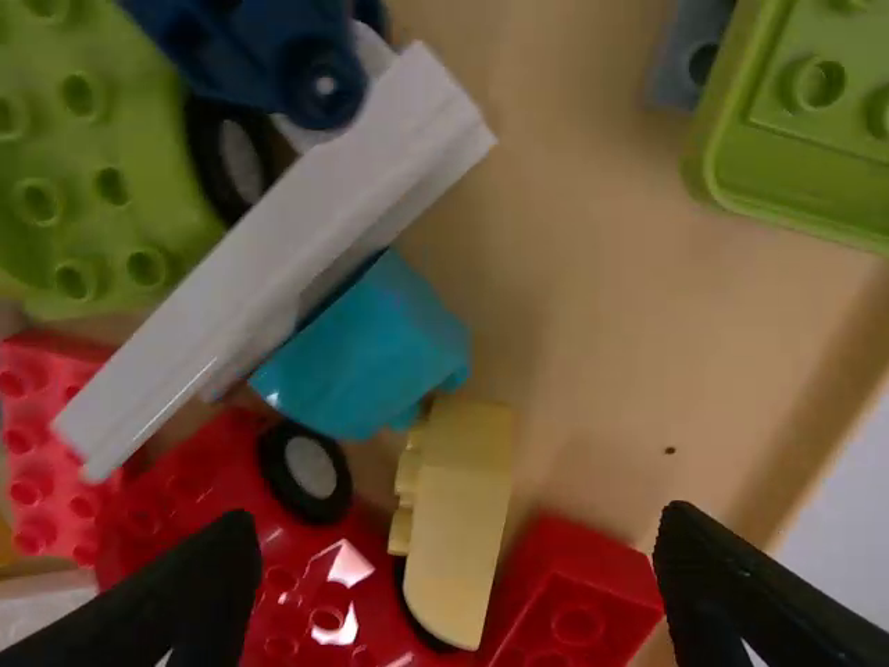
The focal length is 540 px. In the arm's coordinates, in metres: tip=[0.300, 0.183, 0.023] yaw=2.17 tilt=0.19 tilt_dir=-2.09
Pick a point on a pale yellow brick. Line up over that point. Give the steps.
Pale yellow brick: pixel (466, 516)
Spot straight below the gripper: (465, 490)
Offset right in the picture ~ 0.000 m
Offset up in the picture ~ -0.006 m
Picture right, in the arm's axes = (cos(yaw), sin(yaw)) = (cos(2.17), sin(2.17)) = (-0.564, 0.826)
Picture up, in the arm's axes = (-sin(yaw), cos(yaw)) = (-0.826, -0.564)
Move = offset right * picture right + offset up * picture up = 0.000 * (-0.564, 0.826) + (-0.006) * (-0.826, -0.564) = (0.005, 0.003) m
New position = tip + move = (0.300, 0.183) + (0.005, 0.003) = (0.305, 0.186) m
Distance to move = sqrt(0.005**2 + 0.003**2) = 0.006 m
Already lined up (within 0.02 m)? 0.006 < 0.02, so yes
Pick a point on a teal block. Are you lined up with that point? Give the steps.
Teal block: pixel (364, 349)
Spot straight below the gripper: (465, 490)
Offset right in the picture ~ -0.020 m
Offset up in the picture ~ 0.028 m
Picture right, in the arm's axes = (cos(yaw), sin(yaw)) = (cos(2.17), sin(2.17)) = (-0.564, 0.826)
Picture up, in the arm's axes = (-sin(yaw), cos(yaw)) = (-0.826, -0.564)
Move = offset right * picture right + offset up * picture up = -0.020 * (-0.564, 0.826) + 0.028 * (-0.826, -0.564) = (-0.012, -0.032) m
New position = tip + move = (0.300, 0.183) + (-0.012, -0.032) = (0.288, 0.151) m
Distance to move = sqrt((-0.012)**2 + (-0.032)**2) = 0.034 m
Lined up (within 0.02 m)? 0.034 >= 0.02, so no
